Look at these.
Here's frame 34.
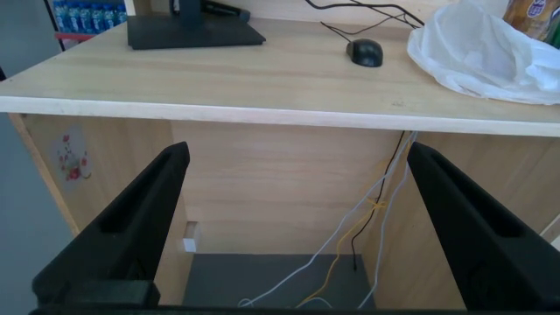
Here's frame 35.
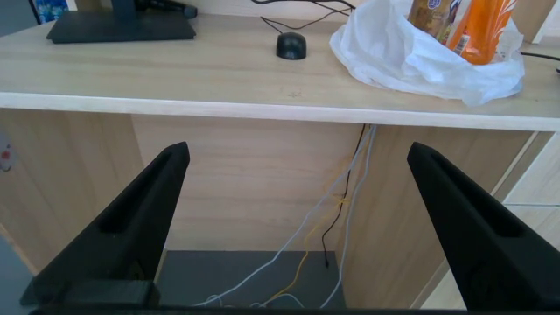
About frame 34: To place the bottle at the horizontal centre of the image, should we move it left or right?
right
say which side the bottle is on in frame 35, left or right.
right
